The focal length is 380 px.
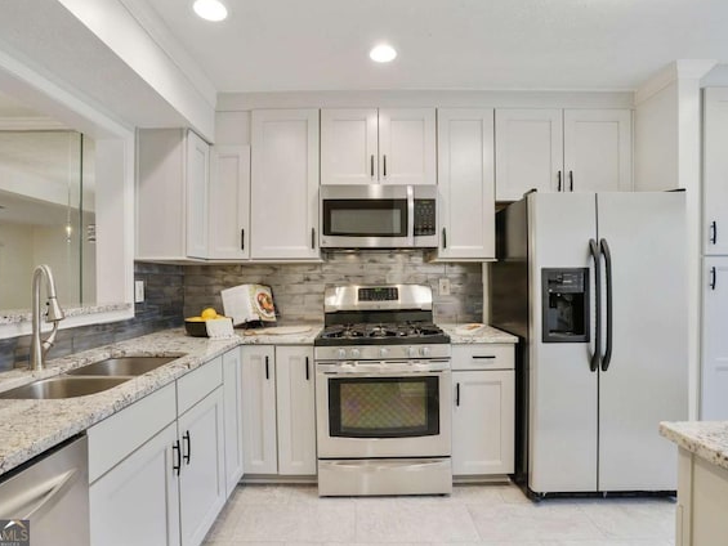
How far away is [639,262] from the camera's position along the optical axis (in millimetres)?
2043

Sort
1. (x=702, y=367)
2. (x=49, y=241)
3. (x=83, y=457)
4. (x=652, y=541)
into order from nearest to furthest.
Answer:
1. (x=83, y=457)
2. (x=652, y=541)
3. (x=702, y=367)
4. (x=49, y=241)

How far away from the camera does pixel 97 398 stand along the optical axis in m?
1.11

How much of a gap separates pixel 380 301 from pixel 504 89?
5.22 ft

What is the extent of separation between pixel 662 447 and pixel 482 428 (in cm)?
91

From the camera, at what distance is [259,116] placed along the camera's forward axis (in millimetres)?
2463

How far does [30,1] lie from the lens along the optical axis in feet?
3.85

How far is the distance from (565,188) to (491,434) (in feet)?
5.20

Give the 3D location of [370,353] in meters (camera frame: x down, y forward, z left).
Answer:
(0.44, 2.12, -0.03)

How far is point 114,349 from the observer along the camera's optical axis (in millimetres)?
1861

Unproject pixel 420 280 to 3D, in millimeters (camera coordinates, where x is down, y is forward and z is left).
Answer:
(51, 2787, -409)

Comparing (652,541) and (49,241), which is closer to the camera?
(652,541)

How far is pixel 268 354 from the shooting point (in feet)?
7.22

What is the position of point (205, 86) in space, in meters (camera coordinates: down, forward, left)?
(-1.11, 2.28, 0.95)

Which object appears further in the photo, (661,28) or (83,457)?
(661,28)

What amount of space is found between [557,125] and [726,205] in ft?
3.37

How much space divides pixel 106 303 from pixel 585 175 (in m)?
2.97

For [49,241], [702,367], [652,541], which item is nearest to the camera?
[652,541]

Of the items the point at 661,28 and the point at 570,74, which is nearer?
the point at 661,28

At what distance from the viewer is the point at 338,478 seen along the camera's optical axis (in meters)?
2.12

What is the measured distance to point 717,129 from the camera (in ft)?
7.26

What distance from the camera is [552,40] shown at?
1.95m

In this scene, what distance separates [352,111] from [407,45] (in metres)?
0.58
